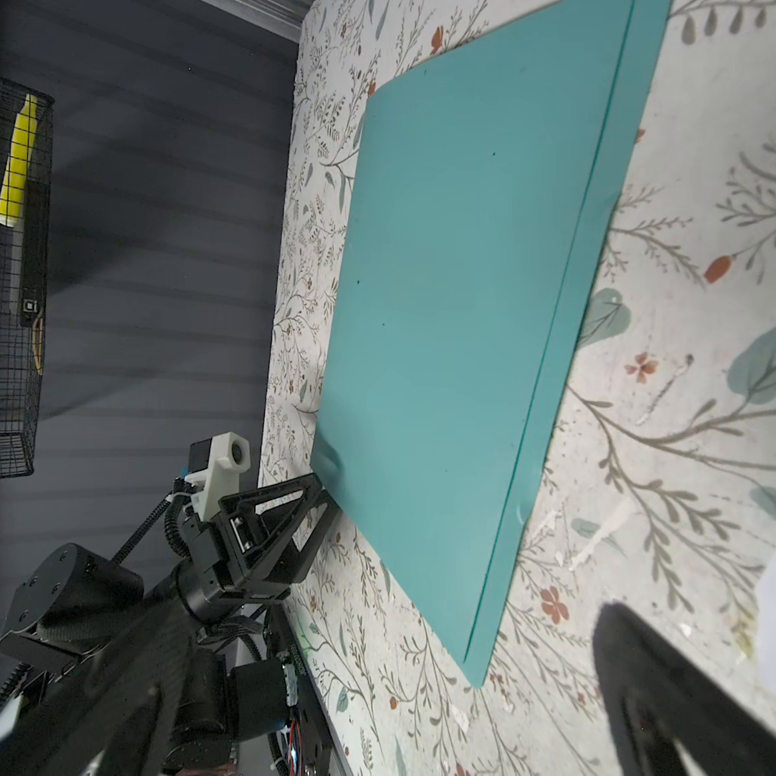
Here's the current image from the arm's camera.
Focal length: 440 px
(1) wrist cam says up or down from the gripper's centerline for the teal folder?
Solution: up
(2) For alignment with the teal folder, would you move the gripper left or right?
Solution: right
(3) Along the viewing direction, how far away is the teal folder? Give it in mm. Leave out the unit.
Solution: 234
